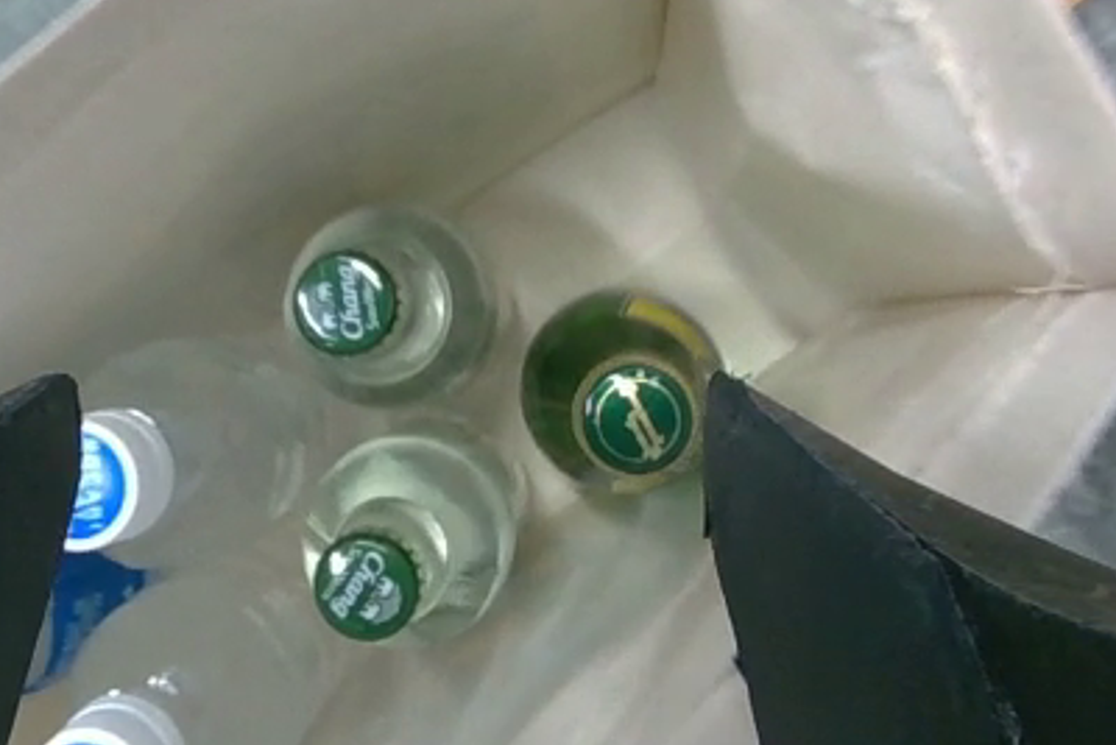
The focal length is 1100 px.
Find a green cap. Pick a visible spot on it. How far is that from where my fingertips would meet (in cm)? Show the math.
Where the fingertips would meet: at (383, 400), depth ≈ 14.9 cm
Green cap: at (366, 578), depth ≈ 27.4 cm
Forward = object depth − fingertip depth = 27.4 − 14.9 = 12.5 cm
Right of the fingertips ≈ -0.9 cm
Down from the fingertips ≈ 6.0 cm
Straight-line distance = √(forward² + right² + down²) = √(12.5² + (-0.9)² + 6.0²) = 13.9 cm
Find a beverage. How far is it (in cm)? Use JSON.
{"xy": [411, 523], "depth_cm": 29.5}
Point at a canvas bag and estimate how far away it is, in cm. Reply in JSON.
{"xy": [726, 54], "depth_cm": 27.2}
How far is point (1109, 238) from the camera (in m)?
0.175
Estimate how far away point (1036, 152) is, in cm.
18.3
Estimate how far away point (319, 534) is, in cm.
31.8
